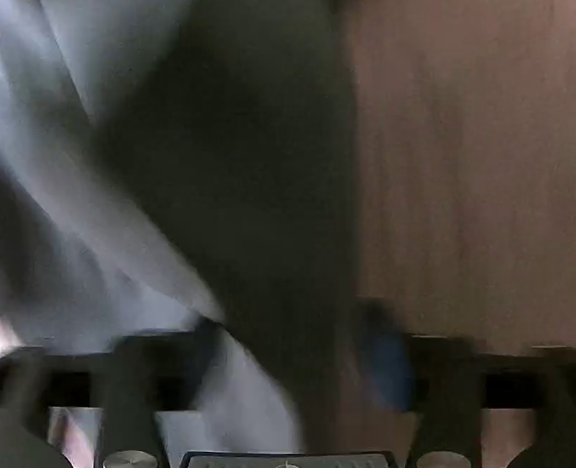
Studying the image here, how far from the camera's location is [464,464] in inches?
2.39

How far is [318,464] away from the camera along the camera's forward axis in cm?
6.3

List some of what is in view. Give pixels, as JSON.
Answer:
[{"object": "grey garment", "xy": [168, 139]}]

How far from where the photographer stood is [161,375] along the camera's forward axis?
0.286 ft

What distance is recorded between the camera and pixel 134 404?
7.7cm

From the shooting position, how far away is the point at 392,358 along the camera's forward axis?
0.307 ft

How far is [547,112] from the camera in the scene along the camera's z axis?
0.249 m
